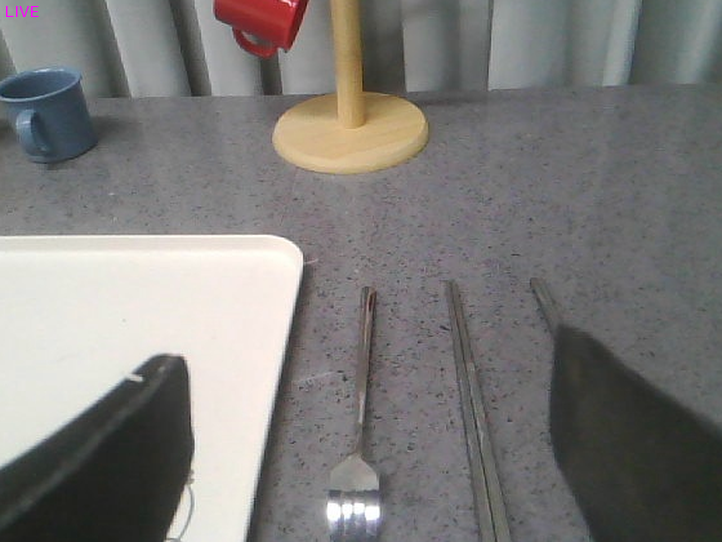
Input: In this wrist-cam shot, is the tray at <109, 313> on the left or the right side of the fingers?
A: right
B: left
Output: B
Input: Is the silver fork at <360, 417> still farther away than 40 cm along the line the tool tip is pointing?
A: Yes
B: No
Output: B
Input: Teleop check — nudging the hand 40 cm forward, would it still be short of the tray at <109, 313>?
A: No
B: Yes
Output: A
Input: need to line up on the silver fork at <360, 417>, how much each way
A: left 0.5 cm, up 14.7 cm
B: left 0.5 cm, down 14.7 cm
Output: B
